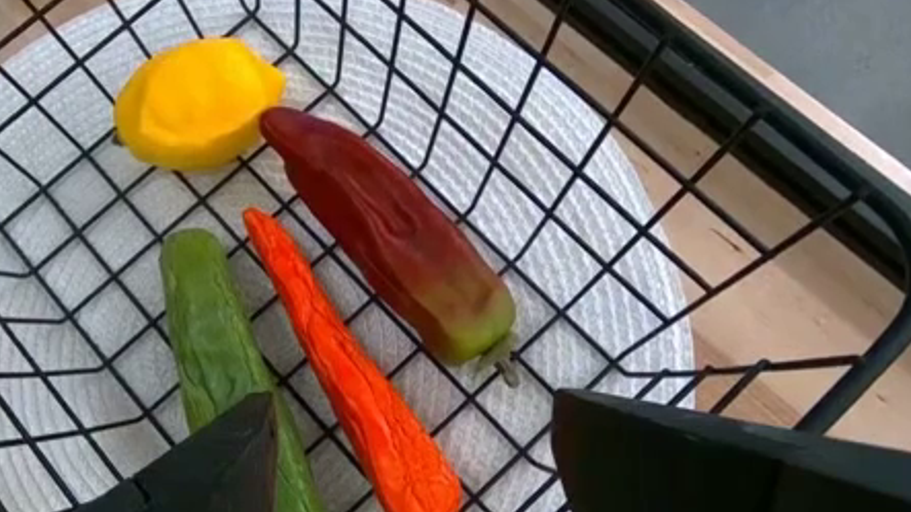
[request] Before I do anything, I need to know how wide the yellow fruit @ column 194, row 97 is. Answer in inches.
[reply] approximately 2.1 in
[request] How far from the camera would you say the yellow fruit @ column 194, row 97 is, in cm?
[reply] approximately 26.5 cm
